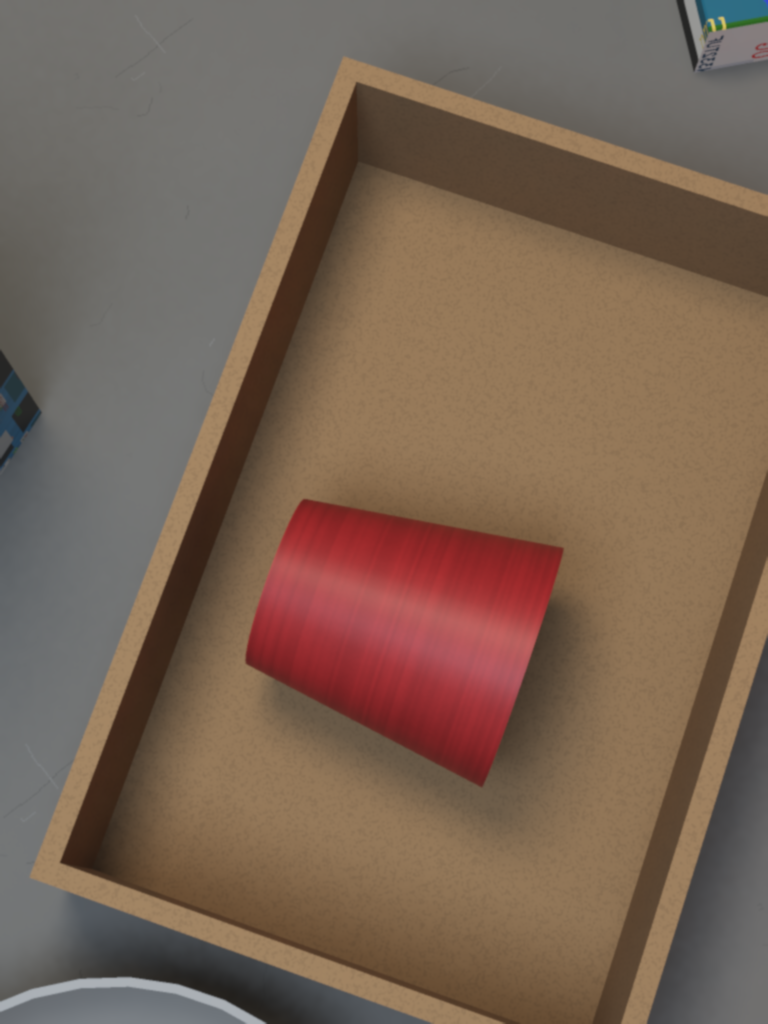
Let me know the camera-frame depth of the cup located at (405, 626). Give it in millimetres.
around 621 mm
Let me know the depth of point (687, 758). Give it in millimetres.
around 661 mm
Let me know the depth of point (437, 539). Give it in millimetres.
around 639 mm
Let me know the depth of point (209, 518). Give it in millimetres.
around 676 mm
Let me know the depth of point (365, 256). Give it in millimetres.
around 732 mm
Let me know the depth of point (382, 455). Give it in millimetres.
around 715 mm
